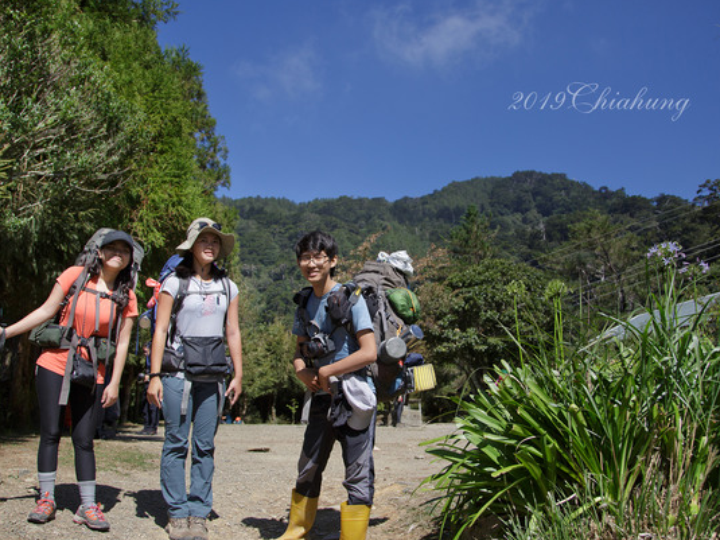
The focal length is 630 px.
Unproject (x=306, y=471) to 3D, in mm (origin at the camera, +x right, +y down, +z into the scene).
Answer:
(-340, 1279, 4015)

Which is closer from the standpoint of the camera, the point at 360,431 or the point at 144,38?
the point at 360,431

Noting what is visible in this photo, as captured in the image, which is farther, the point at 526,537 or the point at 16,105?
the point at 16,105

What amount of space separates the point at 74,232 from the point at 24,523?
7689mm

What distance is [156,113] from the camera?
1390 centimetres

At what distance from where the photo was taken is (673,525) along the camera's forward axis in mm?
2386

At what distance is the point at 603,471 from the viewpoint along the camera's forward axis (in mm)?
2674

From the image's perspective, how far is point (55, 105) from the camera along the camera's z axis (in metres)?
10.1

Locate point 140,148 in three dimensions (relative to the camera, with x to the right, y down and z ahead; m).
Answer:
(-4.34, -2.40, 12.69)

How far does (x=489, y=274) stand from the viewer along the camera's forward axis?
113 feet

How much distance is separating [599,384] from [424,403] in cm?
3188

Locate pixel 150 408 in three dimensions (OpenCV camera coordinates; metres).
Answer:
(-5.38, 3.56, 16.36)

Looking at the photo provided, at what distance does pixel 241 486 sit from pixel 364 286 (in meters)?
3.59

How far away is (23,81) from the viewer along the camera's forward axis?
988 centimetres

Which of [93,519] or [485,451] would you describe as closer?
[485,451]

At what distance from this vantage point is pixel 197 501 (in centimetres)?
444

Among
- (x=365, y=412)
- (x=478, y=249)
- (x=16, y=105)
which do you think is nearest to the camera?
(x=365, y=412)

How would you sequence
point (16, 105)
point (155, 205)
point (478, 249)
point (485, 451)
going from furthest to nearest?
point (478, 249), point (155, 205), point (16, 105), point (485, 451)

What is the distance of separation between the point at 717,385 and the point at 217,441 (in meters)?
11.2

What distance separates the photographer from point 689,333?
2840 millimetres

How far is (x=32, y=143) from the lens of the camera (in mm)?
9683

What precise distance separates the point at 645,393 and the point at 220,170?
23.3 meters

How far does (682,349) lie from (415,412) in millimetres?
18151
